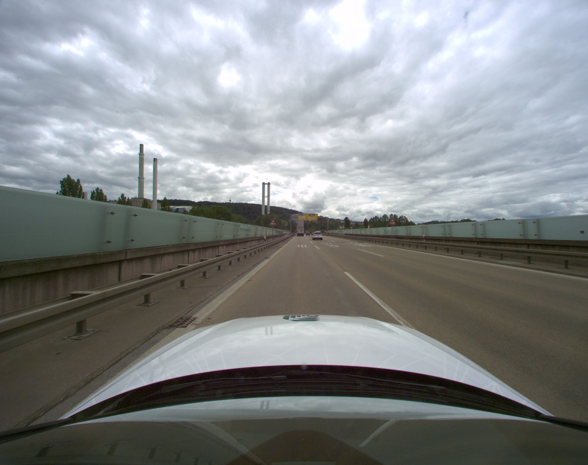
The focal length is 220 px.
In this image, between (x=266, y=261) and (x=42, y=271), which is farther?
(x=266, y=261)

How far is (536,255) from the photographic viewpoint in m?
9.17

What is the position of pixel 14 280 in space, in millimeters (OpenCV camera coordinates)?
(-4038, 694, 3129)

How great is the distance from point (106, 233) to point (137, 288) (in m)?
1.74

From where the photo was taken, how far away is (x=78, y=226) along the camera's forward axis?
4075mm

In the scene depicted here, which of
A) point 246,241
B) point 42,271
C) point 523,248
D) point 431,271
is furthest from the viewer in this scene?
point 246,241

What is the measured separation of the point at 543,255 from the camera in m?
8.89

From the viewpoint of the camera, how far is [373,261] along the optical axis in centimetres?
1127

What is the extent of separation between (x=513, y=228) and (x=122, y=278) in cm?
1665

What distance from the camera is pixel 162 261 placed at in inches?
255

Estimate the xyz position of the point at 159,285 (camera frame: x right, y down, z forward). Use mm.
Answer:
(-2699, 1040, 4270)

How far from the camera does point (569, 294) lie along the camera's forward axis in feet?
17.2

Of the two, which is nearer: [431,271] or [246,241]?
[431,271]

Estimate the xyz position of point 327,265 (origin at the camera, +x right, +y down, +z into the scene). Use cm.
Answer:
(135, 157, 1006)

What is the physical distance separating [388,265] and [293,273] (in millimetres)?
4605

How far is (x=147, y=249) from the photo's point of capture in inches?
224

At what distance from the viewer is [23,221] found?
10.5 ft

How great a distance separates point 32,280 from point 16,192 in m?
1.30

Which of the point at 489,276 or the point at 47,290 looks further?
the point at 489,276

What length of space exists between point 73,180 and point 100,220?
87549mm

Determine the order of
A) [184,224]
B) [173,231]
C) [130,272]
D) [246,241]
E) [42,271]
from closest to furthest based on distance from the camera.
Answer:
[42,271], [130,272], [173,231], [184,224], [246,241]

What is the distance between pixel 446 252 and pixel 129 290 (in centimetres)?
1685

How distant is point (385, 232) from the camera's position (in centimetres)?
2890
